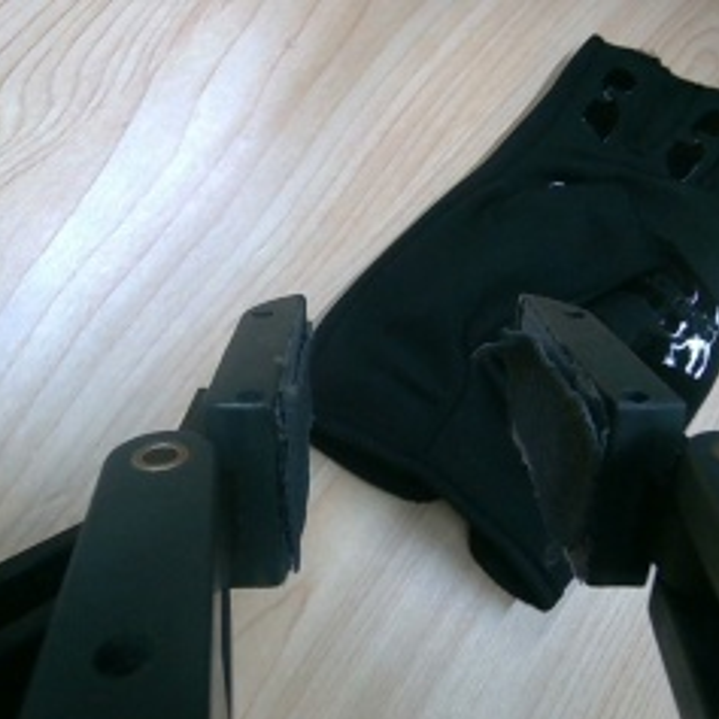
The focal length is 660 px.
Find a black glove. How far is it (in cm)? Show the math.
Pixel: (629, 213)
Edge pixels: (453, 190), (712, 376)
Span in pixels = √((712 - 453)² + (376 - 190)²) = 319 px
Real span ≈ 9.9 cm
Distance = focal length × real span / span in pixels = 660 × 9.9 / 319 = 20.5 cm
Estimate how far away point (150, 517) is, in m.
0.066
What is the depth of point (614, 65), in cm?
22.4
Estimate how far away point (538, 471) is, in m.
0.101
